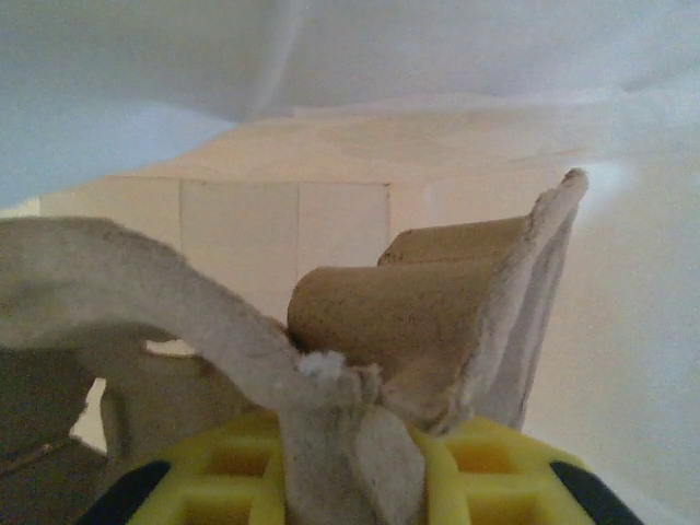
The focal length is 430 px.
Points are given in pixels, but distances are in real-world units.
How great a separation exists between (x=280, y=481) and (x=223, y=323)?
0.080 feet

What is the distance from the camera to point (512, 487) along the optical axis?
59 millimetres

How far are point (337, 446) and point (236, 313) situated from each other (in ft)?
0.071

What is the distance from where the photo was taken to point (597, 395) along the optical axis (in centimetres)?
34.4

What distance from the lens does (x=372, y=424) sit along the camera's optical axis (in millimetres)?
55

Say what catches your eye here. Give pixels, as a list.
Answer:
- pulp cup carrier [416, 307]

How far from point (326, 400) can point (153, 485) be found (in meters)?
0.029

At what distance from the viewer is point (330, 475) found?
55mm

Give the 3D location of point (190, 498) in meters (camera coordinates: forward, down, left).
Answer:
(0.058, 0.033, 0.022)

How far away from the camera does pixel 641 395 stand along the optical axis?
32.2 centimetres

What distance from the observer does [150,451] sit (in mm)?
99

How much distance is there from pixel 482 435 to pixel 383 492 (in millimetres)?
26

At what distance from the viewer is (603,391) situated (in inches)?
13.45

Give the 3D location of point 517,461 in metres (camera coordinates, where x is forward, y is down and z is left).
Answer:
(0.065, 0.031, -0.025)

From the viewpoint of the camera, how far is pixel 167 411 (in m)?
0.095
